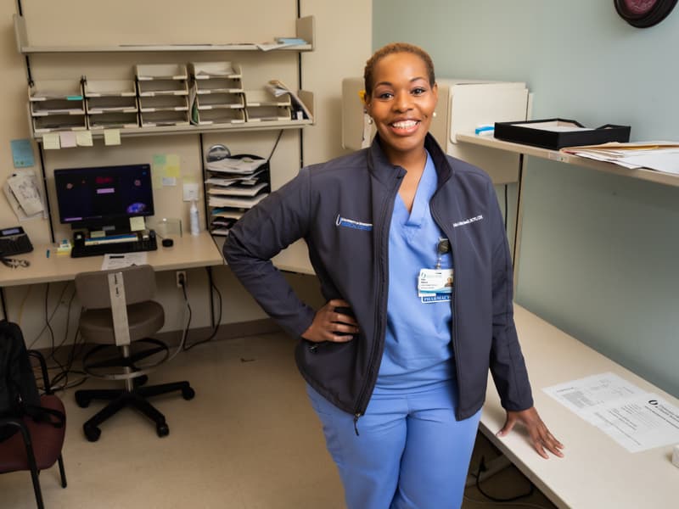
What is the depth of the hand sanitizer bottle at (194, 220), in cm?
365.8
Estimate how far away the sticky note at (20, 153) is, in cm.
338.7
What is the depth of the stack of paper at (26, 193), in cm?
342.6
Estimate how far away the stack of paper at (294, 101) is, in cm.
352.5
